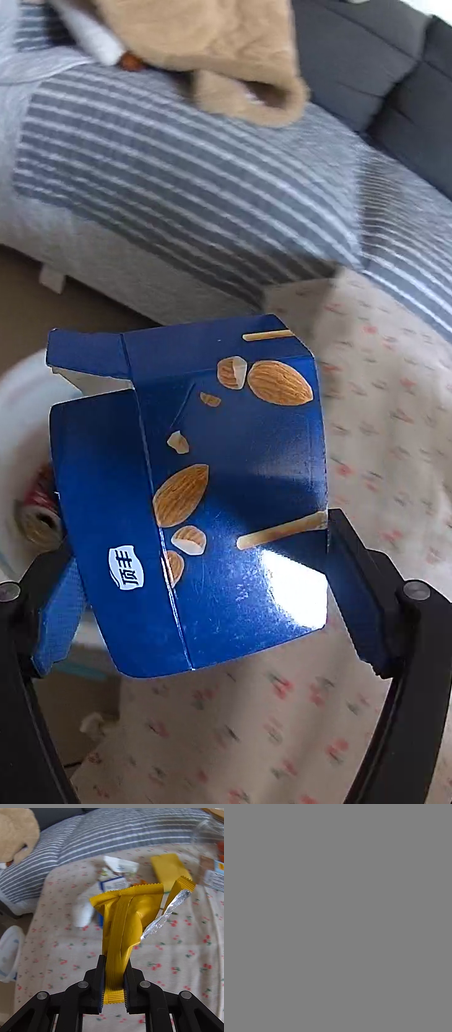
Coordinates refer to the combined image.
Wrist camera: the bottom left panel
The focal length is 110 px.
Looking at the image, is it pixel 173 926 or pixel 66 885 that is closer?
pixel 173 926

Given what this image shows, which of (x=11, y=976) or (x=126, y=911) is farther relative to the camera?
(x=11, y=976)

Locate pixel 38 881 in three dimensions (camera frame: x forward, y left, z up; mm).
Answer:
(470, 321, 170)

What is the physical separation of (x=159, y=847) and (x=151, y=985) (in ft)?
1.081

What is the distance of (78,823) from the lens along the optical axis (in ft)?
1.660

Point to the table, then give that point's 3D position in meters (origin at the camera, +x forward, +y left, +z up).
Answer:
[195, 963], at (0.147, -0.119, -0.062)

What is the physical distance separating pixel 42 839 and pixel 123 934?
680 mm

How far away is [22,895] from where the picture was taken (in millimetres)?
548

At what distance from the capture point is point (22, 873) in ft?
1.444

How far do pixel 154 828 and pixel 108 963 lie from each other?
0.358 metres

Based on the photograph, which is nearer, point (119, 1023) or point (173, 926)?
point (119, 1023)

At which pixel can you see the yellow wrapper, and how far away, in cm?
(122, 923), 10.0 cm

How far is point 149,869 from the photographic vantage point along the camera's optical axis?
254 millimetres

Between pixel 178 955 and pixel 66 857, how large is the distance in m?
0.412

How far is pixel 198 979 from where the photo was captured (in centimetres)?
13.4

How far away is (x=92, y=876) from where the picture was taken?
0.980ft

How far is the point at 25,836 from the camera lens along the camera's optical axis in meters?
0.446

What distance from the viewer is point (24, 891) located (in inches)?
20.70

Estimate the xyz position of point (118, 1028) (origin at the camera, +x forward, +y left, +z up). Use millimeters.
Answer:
(133, -8, -156)
